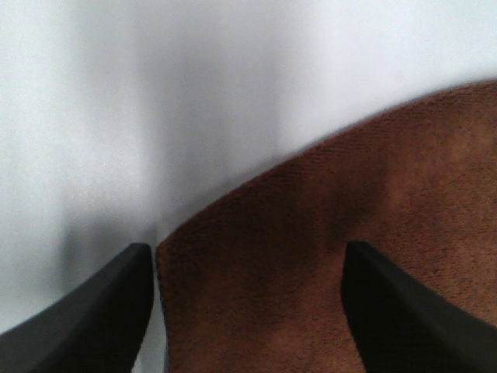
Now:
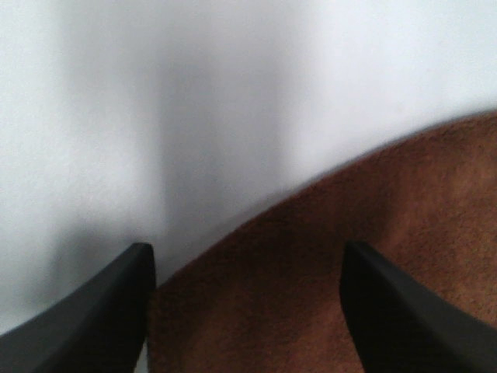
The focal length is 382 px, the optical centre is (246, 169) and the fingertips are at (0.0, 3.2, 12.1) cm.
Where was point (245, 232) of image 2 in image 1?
[251, 186]
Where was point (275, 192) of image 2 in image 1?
[279, 151]
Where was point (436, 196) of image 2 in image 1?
[435, 158]
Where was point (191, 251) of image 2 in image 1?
[197, 202]
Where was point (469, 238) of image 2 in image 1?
[468, 200]
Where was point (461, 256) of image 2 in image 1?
[461, 216]
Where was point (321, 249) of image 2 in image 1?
[325, 205]
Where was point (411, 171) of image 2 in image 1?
[411, 133]
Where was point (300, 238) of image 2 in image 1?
[305, 193]
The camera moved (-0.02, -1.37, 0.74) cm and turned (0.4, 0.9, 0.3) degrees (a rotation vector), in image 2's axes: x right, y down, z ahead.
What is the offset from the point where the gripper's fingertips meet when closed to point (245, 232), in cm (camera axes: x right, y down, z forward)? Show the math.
Same point in image 1: (251, 186)
Lens distortion: small
Corrected for the turn = (251, 186) rotated by (-0.4, -0.9, -0.3) degrees = (245, 189)
Shift in y = 189 - 232 = -43 px
Pixels from centre = 189 - 169 = 20 px
Depth = (focal length × move down - pixels from centre × move ahead) / shift = (382 × (-1.37) - 20 × 0.74) / (-43) = (-523.34 - 14.8) / (-43) = -538.14 / (-43) = 12.5 cm
Right of the camera = (x - centre x) × depth / focal length = (245 - 246) × 12.5 / 382 = 0.0 cm
Down from the camera = (y - centre y) × depth / focal length = (232 - 169) × 12.5 / 382 = 2.1 cm
Offset = (right, down, depth) - fingertips = (0.0, 2.1, 12.5) - (0.0, 3.2, 12.1) = (0.0, -1.1, 0.4) cm
If I closed now, would that point be between the fingertips? maybe
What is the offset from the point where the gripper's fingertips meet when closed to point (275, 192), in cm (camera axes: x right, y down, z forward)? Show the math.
Same point in image 1: (279, 151)
Lens distortion: small
Corrected for the turn = (279, 151) rotated by (-0.4, -0.9, -0.3) degrees = (273, 154)
Shift in y = 154 - 192 = -38 px
Pixels from centre = 154 - 169 = -15 px
Depth = (focal length × move down - pixels from centre × move ahead) / shift = (382 × (-1.37) - (-15) × 0.74) / (-38) = (-523.34 - (-11.1)) / (-38) = -512.24 / (-38) = 13.5 cm
Right of the camera = (x - centre x) × depth / focal length = (275 - 246) × 13.5 / 382 = 1.0 cm
Down from the camera = (y - centre y) × depth / focal length = (192 - 169) × 13.5 / 382 = 0.8 cm
Offset = (right, down, depth) - fingertips = (1.0, 0.8, 13.5) - (0.0, 3.2, 12.1) = (1.0, -2.4, 1.4) cm
If I closed now, would that point be between the fingertips? no
